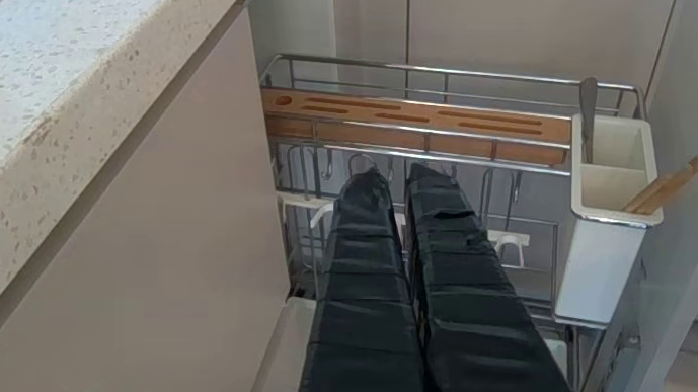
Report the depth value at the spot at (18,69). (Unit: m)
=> About 0.265 m
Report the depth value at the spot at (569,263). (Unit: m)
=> About 0.625 m
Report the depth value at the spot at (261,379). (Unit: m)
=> About 0.610 m
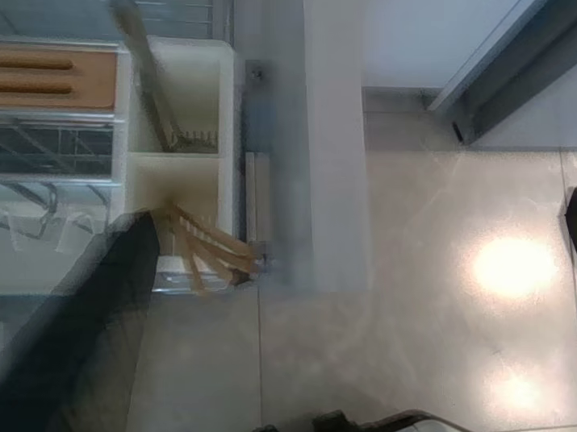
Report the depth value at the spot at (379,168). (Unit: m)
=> About 0.934 m
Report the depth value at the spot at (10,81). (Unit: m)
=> About 0.357 m
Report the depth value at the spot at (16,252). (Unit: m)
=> About 0.688 m
